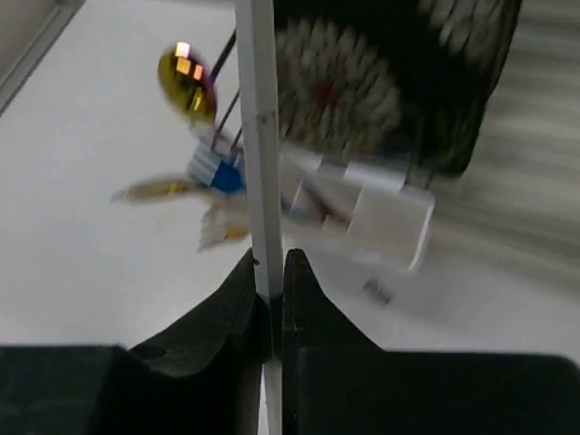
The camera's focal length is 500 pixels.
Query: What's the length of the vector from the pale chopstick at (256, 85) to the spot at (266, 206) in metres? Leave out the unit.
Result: 0.027
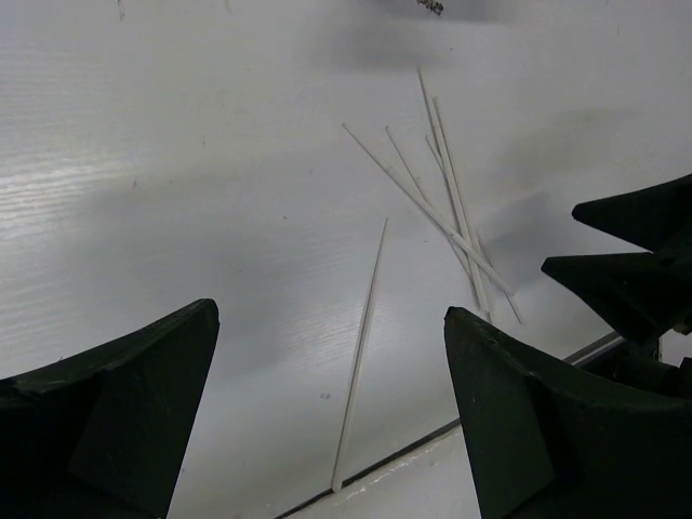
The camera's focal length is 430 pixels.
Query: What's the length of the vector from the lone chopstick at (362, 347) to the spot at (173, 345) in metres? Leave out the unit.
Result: 0.258
